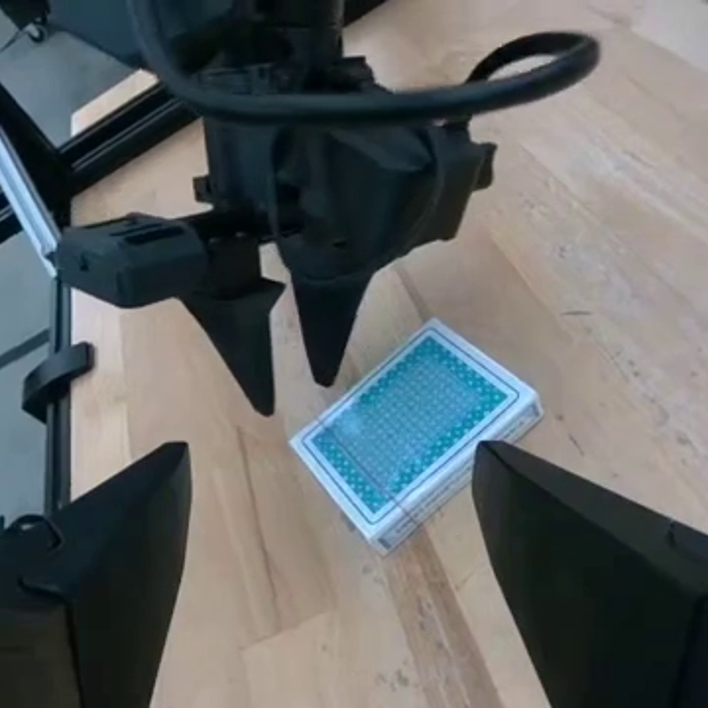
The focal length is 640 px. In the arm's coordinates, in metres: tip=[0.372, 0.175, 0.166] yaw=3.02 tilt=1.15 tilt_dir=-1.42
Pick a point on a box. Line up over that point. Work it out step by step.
Box: at (388, 449)
Where the gripper would land: (544, 677)
Error right in the picture ≈ -0.036 m
Error up in the picture ≈ 0.090 m
Picture right, in the arm's axes = (cos(yaw), sin(yaw)) = (cos(3.02), sin(3.02)) = (-0.993, 0.121)
Picture up, in the arm's axes = (-sin(yaw), cos(yaw)) = (-0.121, -0.993)
Move = error right * picture right + error up * picture up = -0.036 * (-0.993, 0.121) + 0.090 * (-0.121, -0.993) = (0.025, -0.094) m
Target = tip + move = (0.372, 0.175) + (0.025, -0.094) = (0.397, 0.081) m
Distance to move = sqrt(0.025^2 + (-0.094)^2) = 0.097 m
Already lined up (within 0.02 m)? 0.097 >= 0.02, so no
